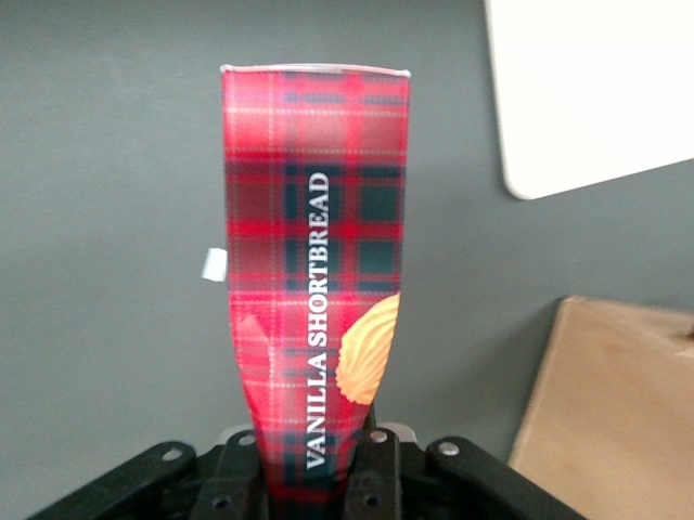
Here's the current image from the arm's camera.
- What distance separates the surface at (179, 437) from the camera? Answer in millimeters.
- Roughly 540 mm
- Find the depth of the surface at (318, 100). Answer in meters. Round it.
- Roughly 0.09 m
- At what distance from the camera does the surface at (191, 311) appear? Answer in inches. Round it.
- Roughly 19 in
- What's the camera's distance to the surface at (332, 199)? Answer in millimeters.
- Roughly 92 mm
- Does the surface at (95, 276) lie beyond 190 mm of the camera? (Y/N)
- Y
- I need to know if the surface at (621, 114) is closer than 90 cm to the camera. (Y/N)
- Y
